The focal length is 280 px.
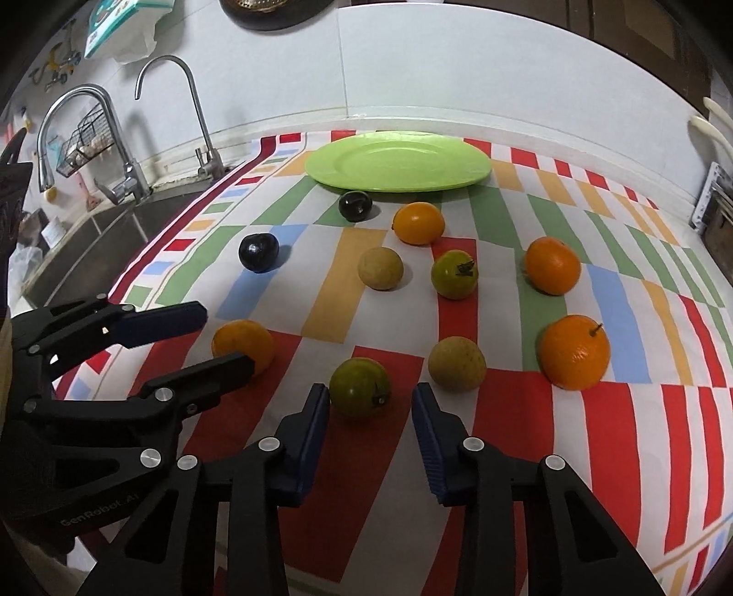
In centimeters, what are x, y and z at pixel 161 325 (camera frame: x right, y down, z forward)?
(-10.9, 0.5, 11.8)

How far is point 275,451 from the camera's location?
0.071 meters

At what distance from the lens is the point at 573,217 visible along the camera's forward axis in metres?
0.231

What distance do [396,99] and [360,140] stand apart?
0.099m

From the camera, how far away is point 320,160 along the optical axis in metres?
0.303

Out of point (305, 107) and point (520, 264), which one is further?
point (305, 107)

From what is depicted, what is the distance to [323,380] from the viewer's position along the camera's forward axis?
0.139 m

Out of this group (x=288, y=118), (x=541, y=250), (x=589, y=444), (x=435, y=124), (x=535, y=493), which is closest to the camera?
(x=535, y=493)

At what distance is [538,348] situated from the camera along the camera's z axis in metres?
0.140

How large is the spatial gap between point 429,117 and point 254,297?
14.87 inches

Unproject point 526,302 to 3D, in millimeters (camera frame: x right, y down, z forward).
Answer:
(99, -8, 161)

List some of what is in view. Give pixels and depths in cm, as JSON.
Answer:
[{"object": "green fruit", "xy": [360, 388], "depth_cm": 11.2}, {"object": "striped cloth", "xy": [609, 294], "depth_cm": 16.1}, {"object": "green plate", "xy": [397, 161], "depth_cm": 31.1}]

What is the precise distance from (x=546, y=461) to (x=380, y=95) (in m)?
0.472

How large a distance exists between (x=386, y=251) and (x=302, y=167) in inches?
10.14

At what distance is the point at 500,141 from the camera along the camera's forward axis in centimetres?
33.6

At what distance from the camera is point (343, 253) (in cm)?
20.3

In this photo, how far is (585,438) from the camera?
10.3 centimetres

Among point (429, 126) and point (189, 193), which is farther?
point (189, 193)
